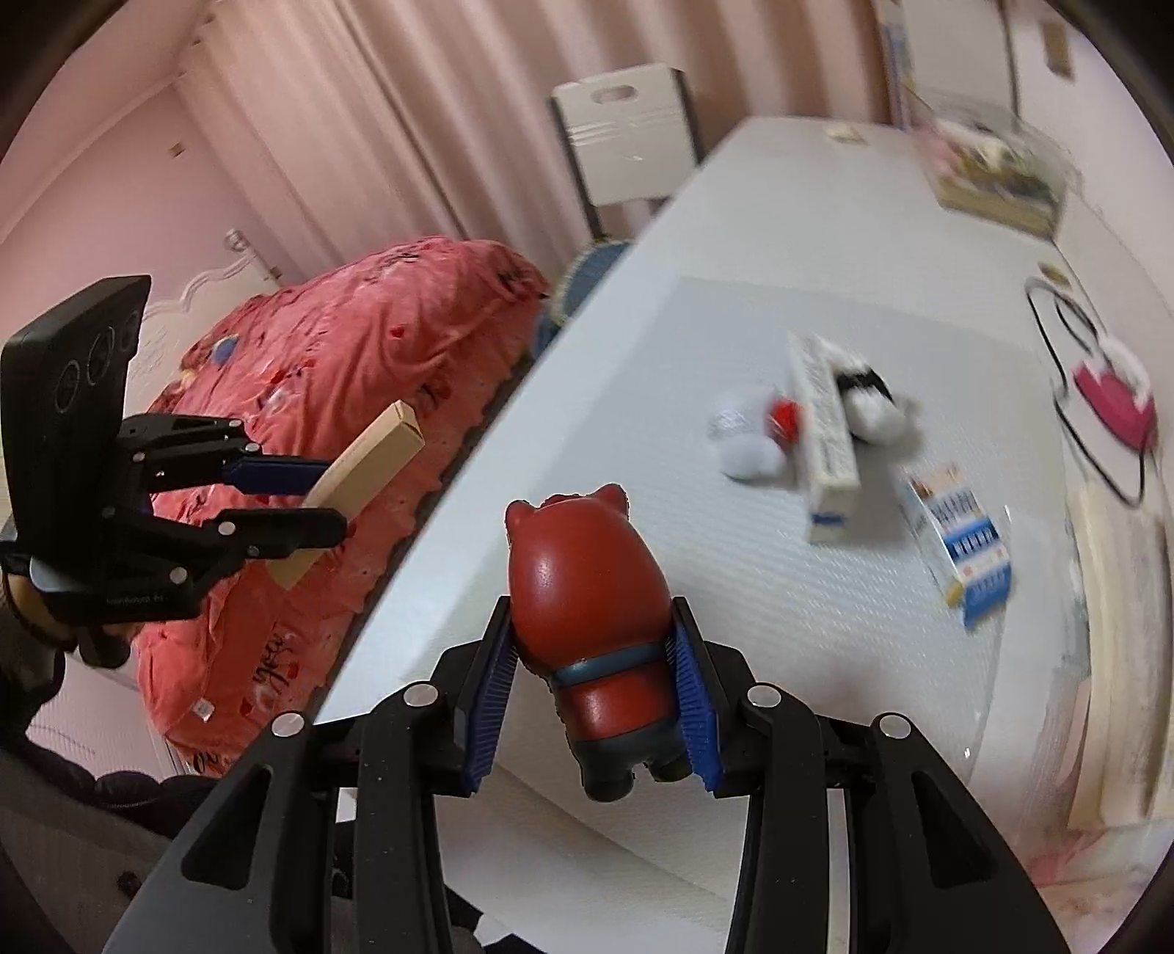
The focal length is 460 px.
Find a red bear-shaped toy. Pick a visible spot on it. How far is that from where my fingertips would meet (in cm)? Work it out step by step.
Where the fingertips would meet: pixel (588, 624), depth ≈ 12.9 cm
Red bear-shaped toy: pixel (587, 588), depth ≈ 10.4 cm
Forward = object depth - fingertip depth = 10.4 - 12.9 = -2.5 cm
Right of the fingertips ≈ 0.0 cm
Down from the fingertips ≈ -1.6 cm
Straight-line distance = sqrt(forward^2 + right^2 + down^2) = sqrt((-2.5)^2 + 0.0^2 + (-1.6)^2) = 3.0 cm
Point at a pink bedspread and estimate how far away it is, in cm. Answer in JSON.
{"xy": [352, 412], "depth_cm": 99.7}
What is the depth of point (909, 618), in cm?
18.1
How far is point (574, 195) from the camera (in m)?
1.307
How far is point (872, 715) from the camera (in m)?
0.164
